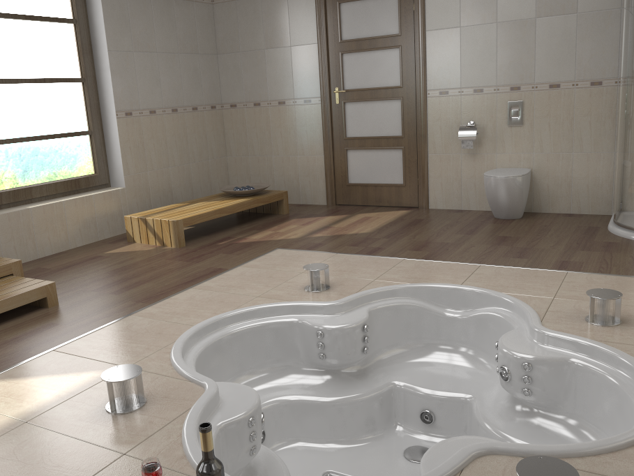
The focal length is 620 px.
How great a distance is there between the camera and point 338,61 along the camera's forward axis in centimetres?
587

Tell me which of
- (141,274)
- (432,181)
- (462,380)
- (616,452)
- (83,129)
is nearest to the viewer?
(616,452)

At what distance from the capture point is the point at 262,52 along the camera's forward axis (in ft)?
20.4

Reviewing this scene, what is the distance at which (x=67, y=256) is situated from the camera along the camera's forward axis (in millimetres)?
4751

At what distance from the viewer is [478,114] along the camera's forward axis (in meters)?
5.34

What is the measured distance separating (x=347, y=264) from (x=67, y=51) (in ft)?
9.96

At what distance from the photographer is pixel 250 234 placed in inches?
202

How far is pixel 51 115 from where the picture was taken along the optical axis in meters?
4.99

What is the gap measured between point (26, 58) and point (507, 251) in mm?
3873

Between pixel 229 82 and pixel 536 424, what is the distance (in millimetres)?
4876

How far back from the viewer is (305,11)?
5.90 meters

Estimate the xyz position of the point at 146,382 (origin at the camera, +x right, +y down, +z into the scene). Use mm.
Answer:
(-694, 587, 2506)

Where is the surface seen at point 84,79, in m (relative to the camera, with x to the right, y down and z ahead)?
(-1.98, -1.35, 5.23)

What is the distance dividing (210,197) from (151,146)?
73 centimetres

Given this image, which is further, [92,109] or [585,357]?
[92,109]

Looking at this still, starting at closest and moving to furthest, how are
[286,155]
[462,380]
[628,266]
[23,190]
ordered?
[462,380], [628,266], [23,190], [286,155]

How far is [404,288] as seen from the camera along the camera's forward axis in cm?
348

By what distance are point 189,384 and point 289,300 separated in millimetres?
1040

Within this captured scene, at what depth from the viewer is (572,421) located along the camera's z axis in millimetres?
2648

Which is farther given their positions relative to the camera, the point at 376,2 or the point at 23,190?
the point at 376,2

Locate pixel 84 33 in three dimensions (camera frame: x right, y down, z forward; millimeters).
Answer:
(-1968, -1729, 5193)

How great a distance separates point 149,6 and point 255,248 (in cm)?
261

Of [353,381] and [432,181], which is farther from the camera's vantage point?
[432,181]
